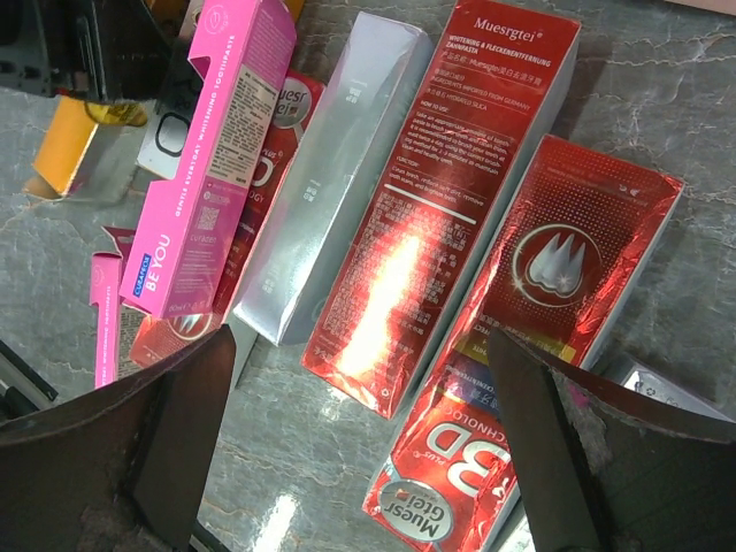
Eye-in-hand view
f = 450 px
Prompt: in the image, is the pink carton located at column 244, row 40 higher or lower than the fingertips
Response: higher

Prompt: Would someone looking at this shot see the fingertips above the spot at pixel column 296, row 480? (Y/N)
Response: Y

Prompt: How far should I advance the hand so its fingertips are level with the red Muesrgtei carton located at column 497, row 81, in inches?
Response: approx. 4.4 inches

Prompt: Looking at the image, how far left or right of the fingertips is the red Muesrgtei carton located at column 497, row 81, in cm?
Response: right 6.0 centimeters

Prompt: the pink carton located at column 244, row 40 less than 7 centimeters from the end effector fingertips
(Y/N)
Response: N

